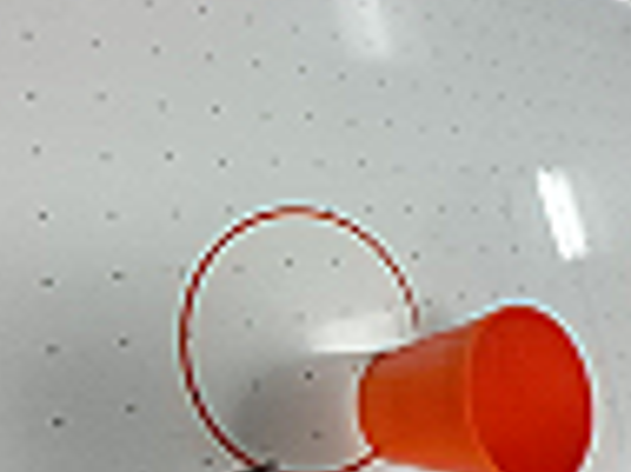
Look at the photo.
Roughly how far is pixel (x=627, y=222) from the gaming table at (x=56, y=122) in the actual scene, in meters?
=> Just about 0.392 meters.
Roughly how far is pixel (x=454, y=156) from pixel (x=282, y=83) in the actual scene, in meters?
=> Just about 0.119 meters.
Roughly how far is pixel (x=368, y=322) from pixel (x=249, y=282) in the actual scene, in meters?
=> Just about 0.067 meters.
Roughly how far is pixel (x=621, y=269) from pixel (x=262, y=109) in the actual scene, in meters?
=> Just about 0.287 meters.
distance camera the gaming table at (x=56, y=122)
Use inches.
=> It's about 10.3 inches away.
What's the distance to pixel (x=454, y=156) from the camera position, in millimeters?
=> 370 millimeters from the camera.
